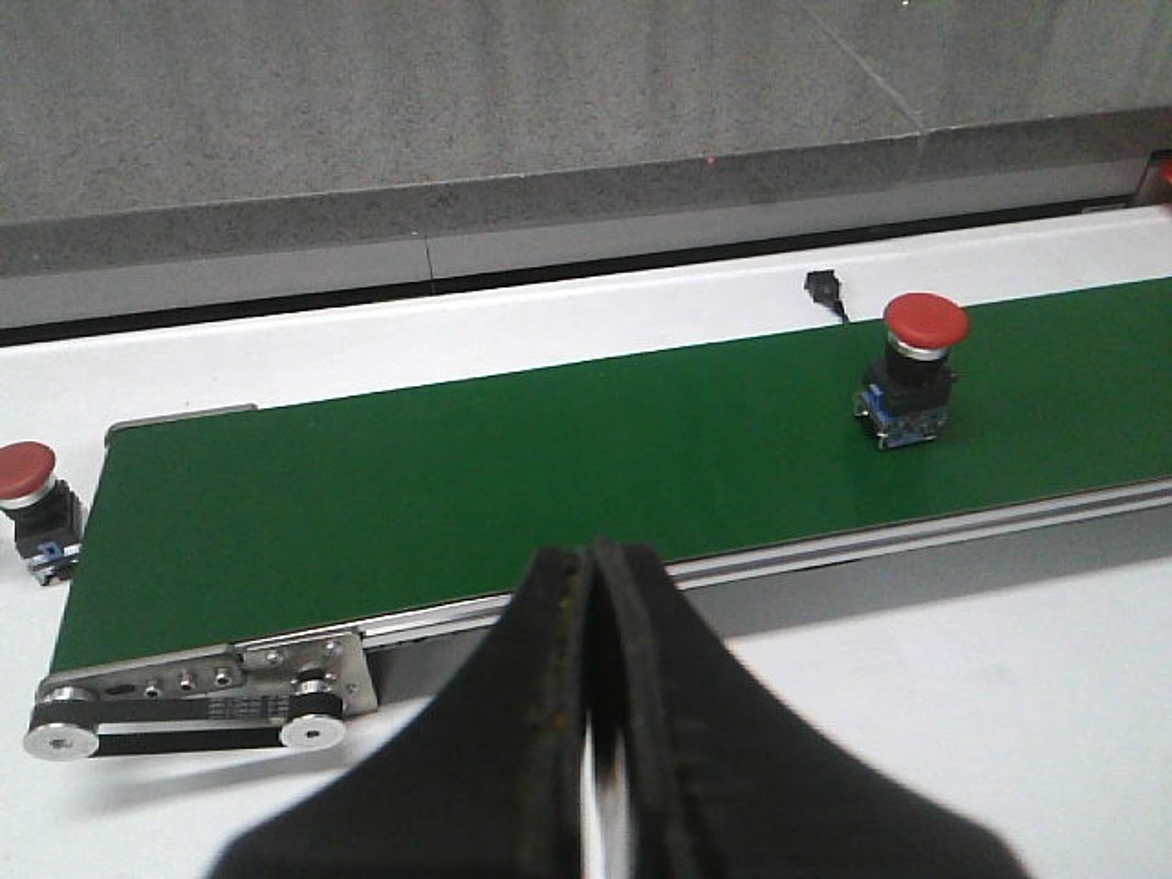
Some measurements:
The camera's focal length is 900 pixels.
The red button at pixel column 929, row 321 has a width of 36 millimetres.
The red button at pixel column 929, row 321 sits 422 millimetres from the camera.
